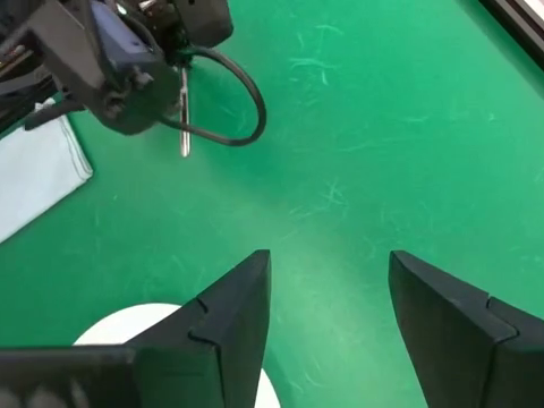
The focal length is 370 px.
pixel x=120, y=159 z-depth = 44.1 centimeters.
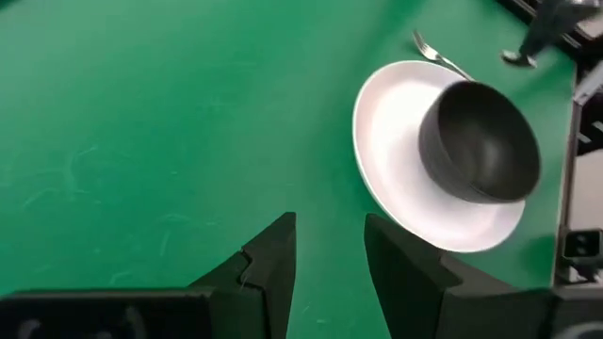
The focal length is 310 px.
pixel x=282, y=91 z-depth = 38.7 centimeters.
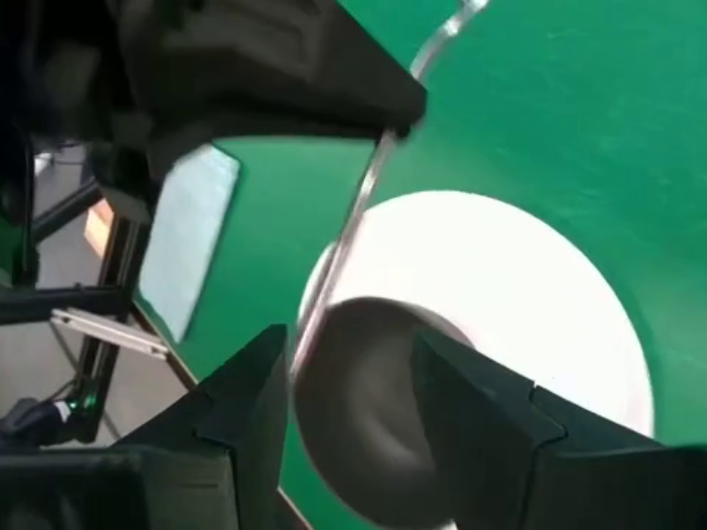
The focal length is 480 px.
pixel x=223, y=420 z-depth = 6.2 centimeters.
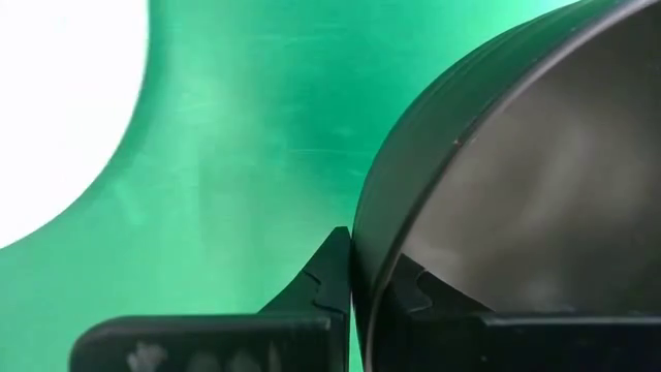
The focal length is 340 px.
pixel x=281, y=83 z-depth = 19.7 centimeters.
